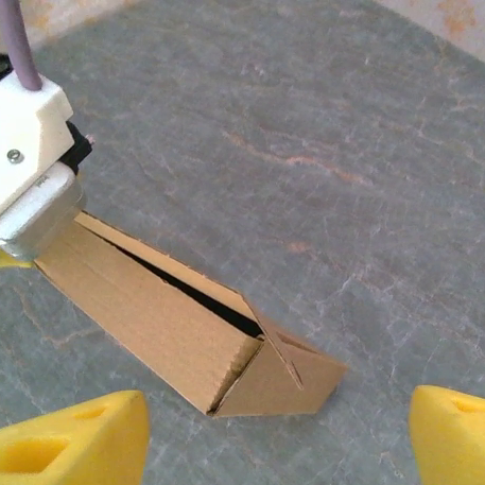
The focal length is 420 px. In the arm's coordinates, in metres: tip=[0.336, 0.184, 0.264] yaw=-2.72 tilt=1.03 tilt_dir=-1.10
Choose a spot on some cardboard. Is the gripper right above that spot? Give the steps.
Cardboard: pixel (231, 361)
Going straight down, the gripper lands at: (307, 481)
Offset right in the picture ≈ -0.027 m
Offset up in the picture ≈ 0.036 m
Picture right, in the arm's axes = (cos(yaw), sin(yaw)) = (cos(-2.72), sin(-2.72)) = (-0.912, -0.409)
Picture up, in the arm's axes = (-sin(yaw), cos(yaw)) = (0.409, -0.912)
Move = offset right × picture right + offset up × picture up = -0.027 × (-0.912, -0.409) + 0.036 × (0.409, -0.912) = (0.039, -0.022) m
New position = tip + move = (0.336, 0.184) + (0.039, -0.022) = (0.375, 0.162) m
Length of the move = √(0.039² + (-0.022)²) = 0.045 m
Lined up (within 0.02 m)? 0.045 ≥ 0.02, so no
